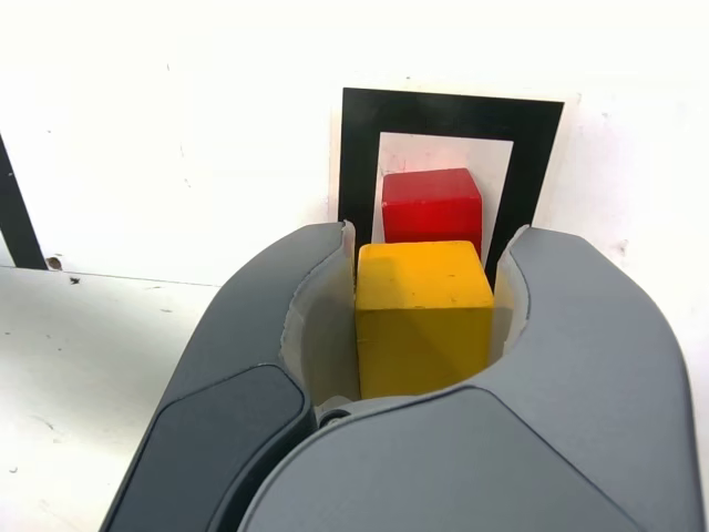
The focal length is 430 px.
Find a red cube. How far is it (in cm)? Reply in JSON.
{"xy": [434, 205], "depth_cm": 17.5}
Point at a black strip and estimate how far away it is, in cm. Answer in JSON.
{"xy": [16, 226], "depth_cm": 23.8}
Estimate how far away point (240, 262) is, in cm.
23.8
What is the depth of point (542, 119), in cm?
19.1
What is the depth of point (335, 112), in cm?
19.7
